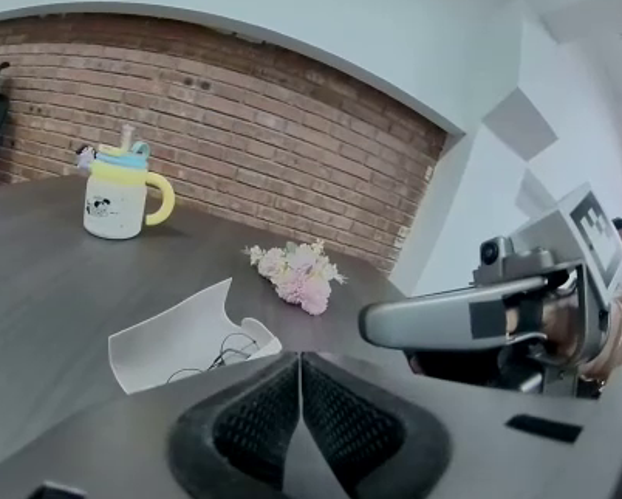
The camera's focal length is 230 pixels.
how far past the spot at (149, 312) is the spot at (389, 113), depth-wise
641 mm

How far does the spot at (98, 354) lie from the point of view of this shot?
165 mm

How far from the spot at (98, 354) is the spot at (164, 296)?
130 mm

